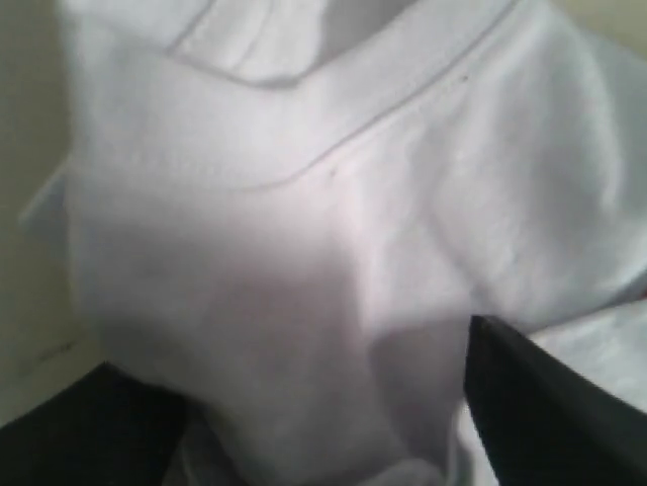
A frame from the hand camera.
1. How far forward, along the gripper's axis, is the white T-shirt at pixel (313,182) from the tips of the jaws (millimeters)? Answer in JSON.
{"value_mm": 8}
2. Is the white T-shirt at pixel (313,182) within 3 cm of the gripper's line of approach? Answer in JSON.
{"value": false}
